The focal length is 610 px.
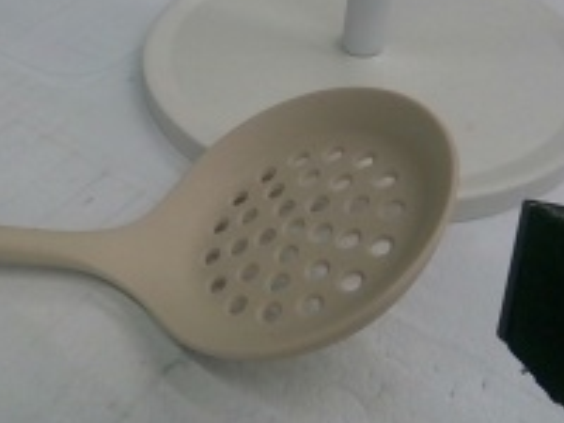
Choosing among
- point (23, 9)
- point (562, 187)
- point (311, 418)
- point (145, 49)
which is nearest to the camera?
point (311, 418)

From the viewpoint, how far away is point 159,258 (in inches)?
8.08

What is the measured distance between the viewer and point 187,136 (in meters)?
0.246

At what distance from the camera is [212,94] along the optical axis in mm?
263

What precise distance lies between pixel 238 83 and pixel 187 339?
13.0 centimetres

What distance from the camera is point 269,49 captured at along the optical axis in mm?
292

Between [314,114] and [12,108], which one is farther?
[12,108]

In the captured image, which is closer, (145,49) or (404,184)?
(404,184)

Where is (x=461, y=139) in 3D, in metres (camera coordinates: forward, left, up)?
(0.256, -0.068, 0.028)

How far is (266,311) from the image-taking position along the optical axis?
0.179 meters

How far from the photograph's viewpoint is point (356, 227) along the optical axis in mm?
185

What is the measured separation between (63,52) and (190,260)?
16.4cm

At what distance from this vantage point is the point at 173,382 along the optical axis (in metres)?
0.179

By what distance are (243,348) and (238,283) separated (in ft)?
0.076

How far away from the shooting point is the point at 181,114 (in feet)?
0.830

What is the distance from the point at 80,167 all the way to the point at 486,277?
155mm

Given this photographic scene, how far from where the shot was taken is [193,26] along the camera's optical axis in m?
0.303

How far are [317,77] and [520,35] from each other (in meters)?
0.105

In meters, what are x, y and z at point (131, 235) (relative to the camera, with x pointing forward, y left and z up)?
(0.211, 0.053, -0.009)

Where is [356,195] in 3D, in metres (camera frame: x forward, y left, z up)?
(0.193, -0.021, 0.005)

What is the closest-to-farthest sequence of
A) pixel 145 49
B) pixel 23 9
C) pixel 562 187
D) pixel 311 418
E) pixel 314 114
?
pixel 311 418 < pixel 314 114 < pixel 562 187 < pixel 145 49 < pixel 23 9

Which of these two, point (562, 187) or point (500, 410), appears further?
point (562, 187)

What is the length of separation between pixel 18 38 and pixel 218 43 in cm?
11.5
